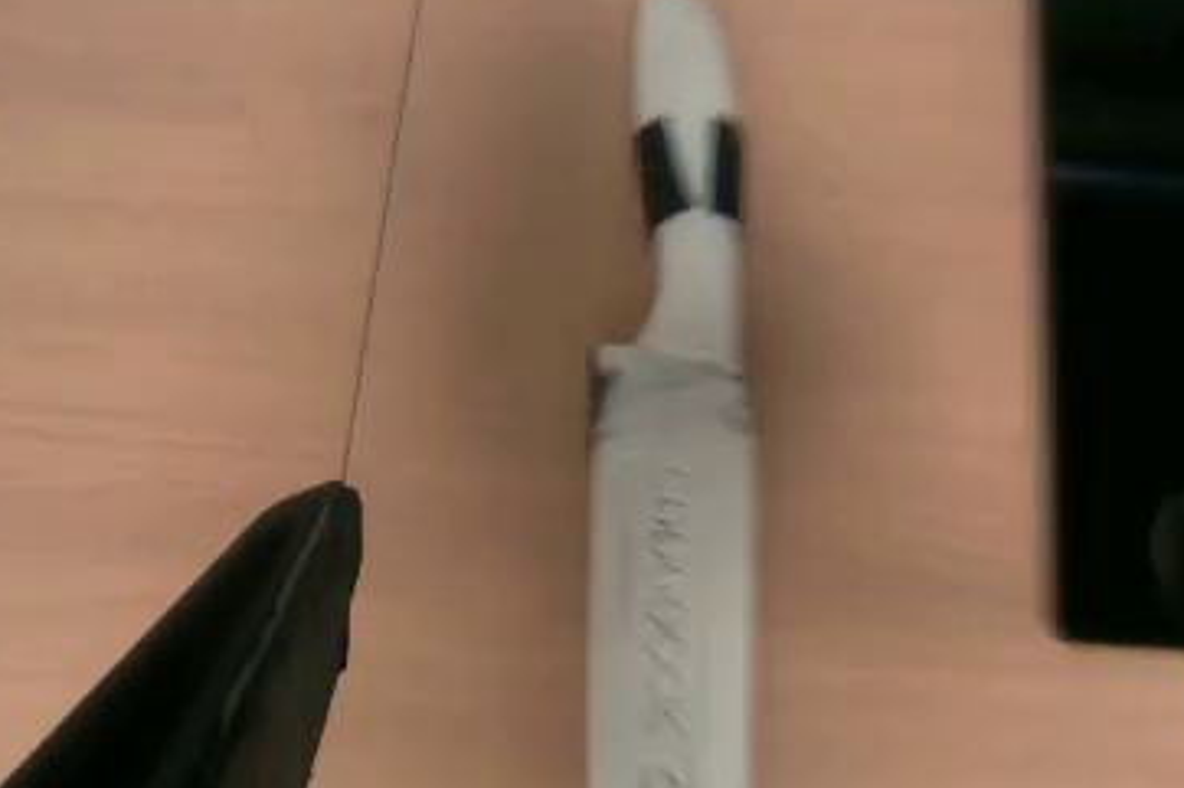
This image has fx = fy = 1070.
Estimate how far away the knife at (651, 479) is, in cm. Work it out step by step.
Real size ≈ 4.6 cm
Opposite edges: (590, 479), (753, 479)
Apparent size = 753 − 590 = 163 px
Distance = focal length × real size ÷ apparent size = 1070 × 4.6 ÷ 163 = 30.2 cm
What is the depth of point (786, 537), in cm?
30.6
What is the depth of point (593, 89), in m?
0.350
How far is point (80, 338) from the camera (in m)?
0.317
